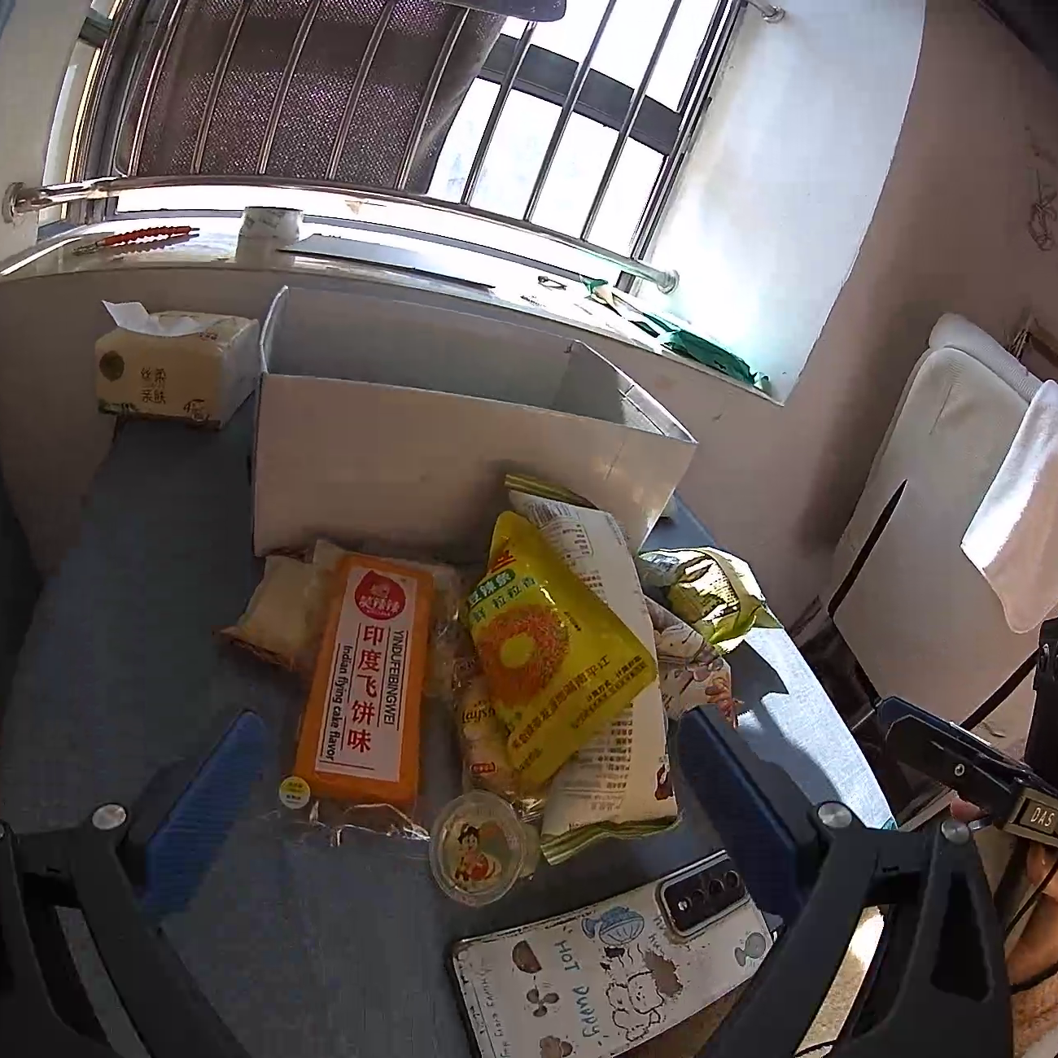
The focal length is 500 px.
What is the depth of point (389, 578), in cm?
25.9
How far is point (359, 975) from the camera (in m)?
0.140
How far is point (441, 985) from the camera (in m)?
0.145
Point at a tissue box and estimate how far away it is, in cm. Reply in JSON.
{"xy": [176, 369], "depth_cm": 33.0}
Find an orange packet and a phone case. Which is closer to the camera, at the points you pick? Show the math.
Orange packet: pixel (363, 676), depth: about 22.2 cm
Phone case: pixel (607, 969), depth: about 15.4 cm
Compare the depths: 15.4 < 22.2
Answer: phone case
